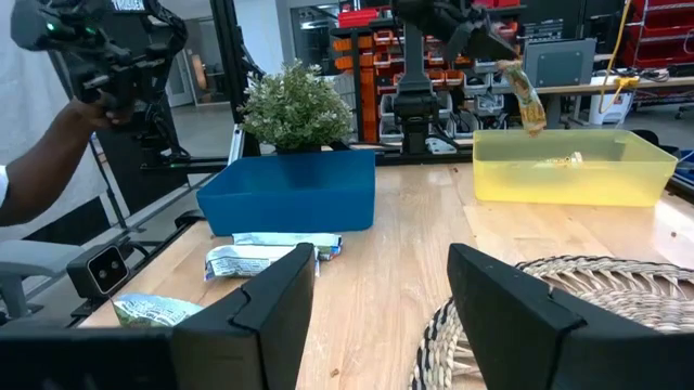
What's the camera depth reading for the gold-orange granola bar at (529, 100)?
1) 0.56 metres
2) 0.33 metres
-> 1
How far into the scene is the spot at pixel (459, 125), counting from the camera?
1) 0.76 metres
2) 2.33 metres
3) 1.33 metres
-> 2
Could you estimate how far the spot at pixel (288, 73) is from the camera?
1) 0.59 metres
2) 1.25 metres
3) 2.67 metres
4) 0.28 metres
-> 1
